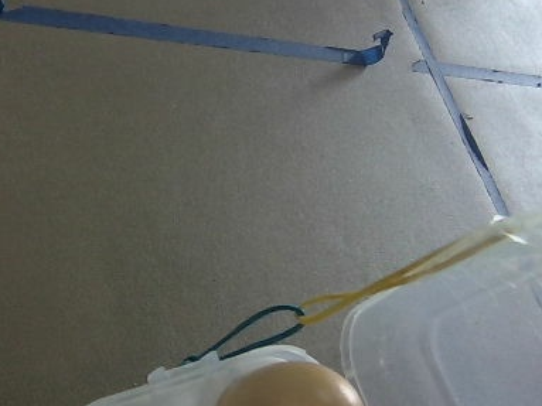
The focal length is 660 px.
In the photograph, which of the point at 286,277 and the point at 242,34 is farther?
the point at 242,34

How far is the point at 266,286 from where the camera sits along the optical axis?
270 millimetres

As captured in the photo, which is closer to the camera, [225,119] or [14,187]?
[14,187]

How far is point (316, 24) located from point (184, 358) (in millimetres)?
221

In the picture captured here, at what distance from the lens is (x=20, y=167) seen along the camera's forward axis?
0.235 meters

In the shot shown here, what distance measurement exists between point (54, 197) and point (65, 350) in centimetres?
5.8

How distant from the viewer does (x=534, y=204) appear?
0.410 m

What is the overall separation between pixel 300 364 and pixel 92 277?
0.283 feet

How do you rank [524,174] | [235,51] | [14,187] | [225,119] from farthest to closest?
[524,174], [235,51], [225,119], [14,187]

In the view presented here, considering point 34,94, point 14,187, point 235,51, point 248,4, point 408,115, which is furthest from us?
point 408,115

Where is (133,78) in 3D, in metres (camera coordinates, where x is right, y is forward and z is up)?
(-0.060, 0.286, 0.054)

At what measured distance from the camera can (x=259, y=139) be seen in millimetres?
310

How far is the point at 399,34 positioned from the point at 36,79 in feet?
0.808

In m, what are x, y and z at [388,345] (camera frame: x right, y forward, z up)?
(0.051, 0.289, -0.062)

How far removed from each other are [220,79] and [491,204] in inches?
6.93

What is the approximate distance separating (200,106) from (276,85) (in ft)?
0.172

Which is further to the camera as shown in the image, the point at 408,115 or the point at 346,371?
the point at 408,115

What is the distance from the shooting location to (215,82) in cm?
31.3

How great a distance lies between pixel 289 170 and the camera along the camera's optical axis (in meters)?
0.310

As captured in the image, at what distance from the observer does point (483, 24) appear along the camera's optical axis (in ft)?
1.610

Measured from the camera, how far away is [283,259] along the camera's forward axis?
282mm

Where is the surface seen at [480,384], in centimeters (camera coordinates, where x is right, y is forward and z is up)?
(9.6, 30.8, -8.3)

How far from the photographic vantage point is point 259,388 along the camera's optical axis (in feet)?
0.586
